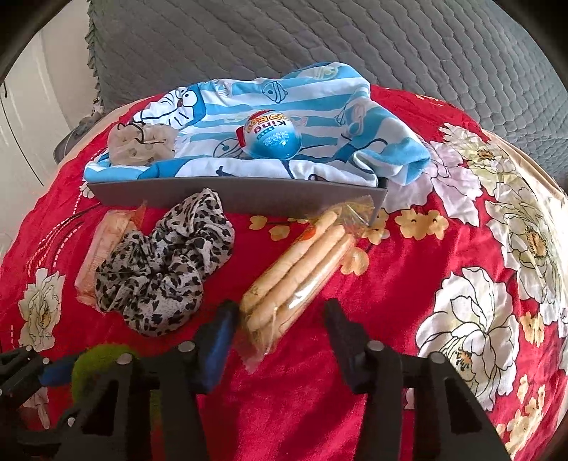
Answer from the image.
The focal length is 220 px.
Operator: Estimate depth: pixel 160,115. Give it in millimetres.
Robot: 233
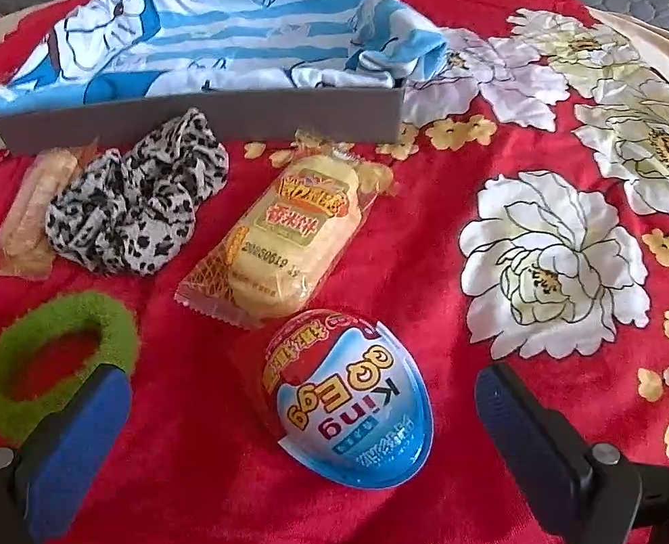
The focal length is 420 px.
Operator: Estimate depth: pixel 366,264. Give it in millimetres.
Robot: 188
